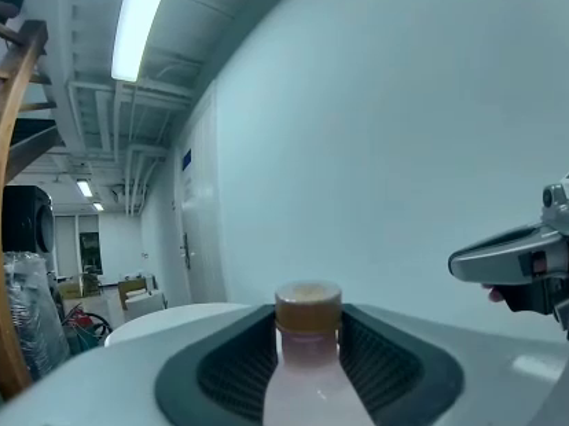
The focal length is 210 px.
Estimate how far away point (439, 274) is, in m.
0.400
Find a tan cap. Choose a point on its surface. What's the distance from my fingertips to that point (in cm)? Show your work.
Where the fingertips would meet: pixel (318, 299), depth ≈ 11.0 cm
Tan cap: pixel (308, 307), depth ≈ 8.3 cm
Ahead = object depth - fingertip depth = 8.3 - 11.0 = -2.7 cm
Right of the fingertips ≈ -0.6 cm
Down from the fingertips ≈ -0.9 cm
Total distance = √(ahead² + right² + down²) = √((-2.7)² + (-0.6)² + (-0.9)²) = 2.9 cm
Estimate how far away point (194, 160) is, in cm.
144.9
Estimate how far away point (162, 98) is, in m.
1.427
